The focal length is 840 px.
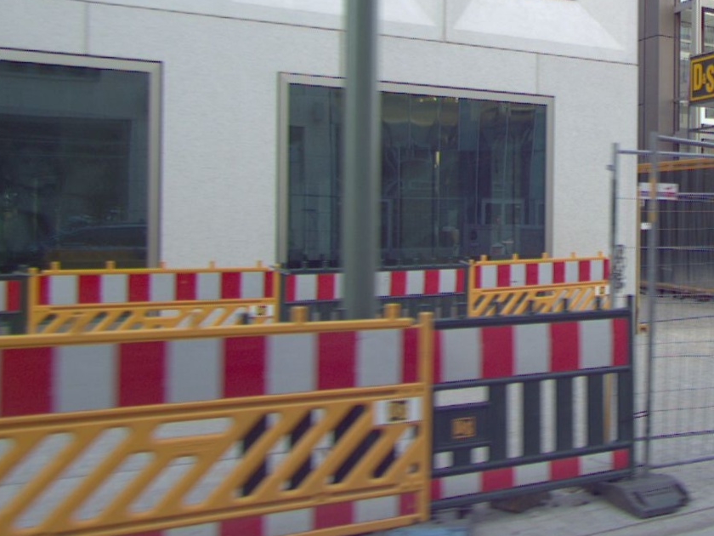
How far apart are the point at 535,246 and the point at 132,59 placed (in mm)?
4778

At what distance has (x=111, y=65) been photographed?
8997 millimetres

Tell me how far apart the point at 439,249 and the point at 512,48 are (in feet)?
9.21

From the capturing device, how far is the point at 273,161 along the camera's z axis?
959 cm

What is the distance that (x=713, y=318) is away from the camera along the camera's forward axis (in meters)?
12.1

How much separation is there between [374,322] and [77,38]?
6.27 m

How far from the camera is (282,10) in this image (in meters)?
9.50

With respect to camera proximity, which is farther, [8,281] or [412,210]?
[412,210]

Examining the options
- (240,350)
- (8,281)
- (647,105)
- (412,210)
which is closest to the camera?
(8,281)

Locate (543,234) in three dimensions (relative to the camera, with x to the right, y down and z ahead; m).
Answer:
(2.37, -0.40, 10.51)

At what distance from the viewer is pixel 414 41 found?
9916 millimetres

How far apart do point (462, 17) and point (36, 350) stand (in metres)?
5.75

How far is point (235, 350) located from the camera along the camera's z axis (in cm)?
871

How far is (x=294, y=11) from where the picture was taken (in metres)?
9.54

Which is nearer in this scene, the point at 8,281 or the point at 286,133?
the point at 8,281

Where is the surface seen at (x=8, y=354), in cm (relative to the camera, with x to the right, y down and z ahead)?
(-291, 69, 813)

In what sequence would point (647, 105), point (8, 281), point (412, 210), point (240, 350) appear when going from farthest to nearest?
point (647, 105), point (412, 210), point (240, 350), point (8, 281)

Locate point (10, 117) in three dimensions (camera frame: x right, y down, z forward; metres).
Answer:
(-3.21, -1.40, 8.86)

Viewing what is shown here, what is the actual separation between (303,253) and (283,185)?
2.73ft

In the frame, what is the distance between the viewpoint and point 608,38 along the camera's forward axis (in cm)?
1068

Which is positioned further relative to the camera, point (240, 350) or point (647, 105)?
point (647, 105)

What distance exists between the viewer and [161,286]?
27.5 feet

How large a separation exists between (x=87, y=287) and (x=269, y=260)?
192 centimetres
